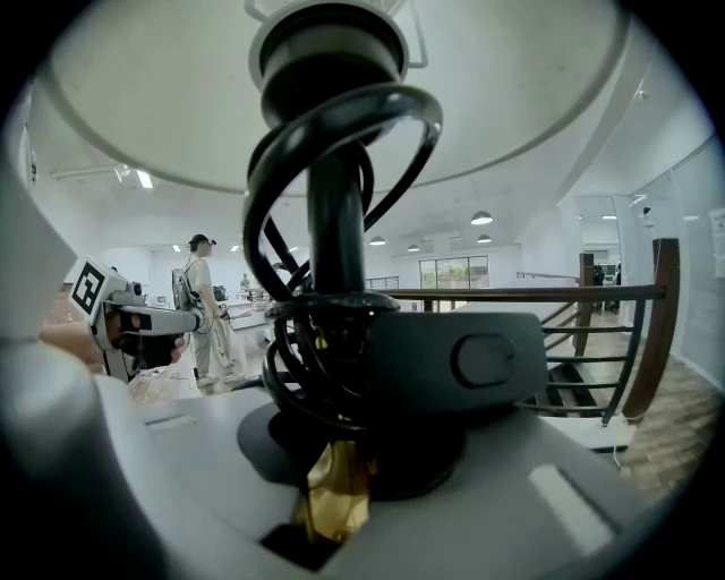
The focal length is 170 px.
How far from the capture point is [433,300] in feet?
3.473

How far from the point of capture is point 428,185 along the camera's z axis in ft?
12.645

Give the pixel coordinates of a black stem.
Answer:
(338,215)

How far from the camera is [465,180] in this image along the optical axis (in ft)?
11.349
